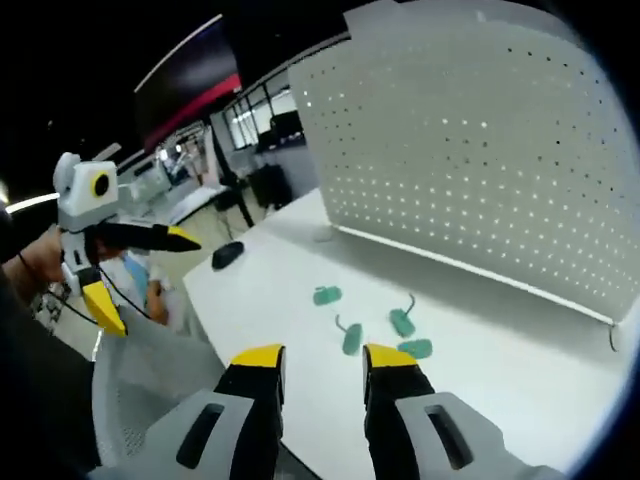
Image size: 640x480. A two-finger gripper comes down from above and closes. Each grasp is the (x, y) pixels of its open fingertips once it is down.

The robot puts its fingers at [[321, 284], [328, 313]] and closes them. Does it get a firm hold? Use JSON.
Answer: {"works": true}

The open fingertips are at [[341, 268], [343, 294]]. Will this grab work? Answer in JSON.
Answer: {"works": false, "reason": "slips"}

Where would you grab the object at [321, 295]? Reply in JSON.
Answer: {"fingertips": [[326, 283], [329, 312]]}

